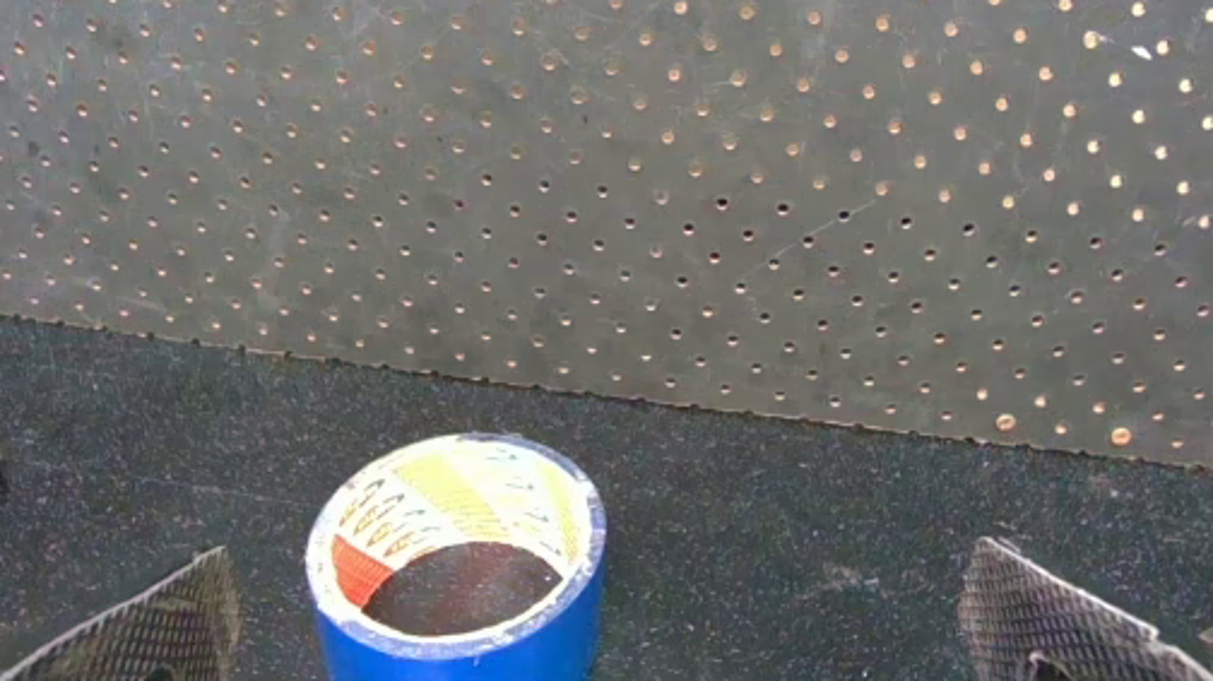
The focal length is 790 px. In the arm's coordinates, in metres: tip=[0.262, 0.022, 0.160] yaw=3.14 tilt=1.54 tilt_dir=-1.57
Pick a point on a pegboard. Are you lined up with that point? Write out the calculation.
Pegboard: at (886, 157)
Going straight down, the gripper lands: below the image
Error right in the image ≈ 0.111 m
Error up in the image ≈ 0.236 m
Image right, in the arm's axes = (cos(yaw), sin(yaw)) = (cos(3.14), sin(3.14)) = (-1.000, 0.002)
Image up, in the arm's axes = (-sin(yaw), cos(yaw)) = (-0.002, -1.000)
Move = error right · image right + error up · image up = 0.111 · (-1.000, 0.002) + 0.236 · (-0.002, -1.000) = (-0.111, -0.236) m
Target = tip + move = (0.262, 0.022) + (-0.111, -0.236) = (0.151, -0.214) m
Length of the move = √((-0.111)² + (-0.236)²) = 0.261 m
Lined up (within 0.02 m)? 0.261 ≥ 0.02, so no
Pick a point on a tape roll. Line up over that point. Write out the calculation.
Tape roll: at (458, 533)
Going straight down, the gripper lands: below the image
Error right in the image ≈ -0.049 m
Error up in the image ≈ 0.146 m
Image right, in the arm's axes = (cos(yaw), sin(yaw)) = (cos(3.14), sin(3.14)) = (-1.000, 0.002)
Image up, in the arm's axes = (-sin(yaw), cos(yaw)) = (-0.002, -1.000)
Move = error right · image right + error up · image up = -0.049 · (-1.000, 0.002) + 0.146 · (-0.002, -1.000) = (0.049, -0.146) m
Target = tip + move = (0.262, 0.022) + (0.049, -0.146) = (0.311, -0.124) m
Length of the move = √(0.049² + (-0.146)²) = 0.154 m
Lined up to begin with (within 0.02 m)? 0.154 ≥ 0.02, so no
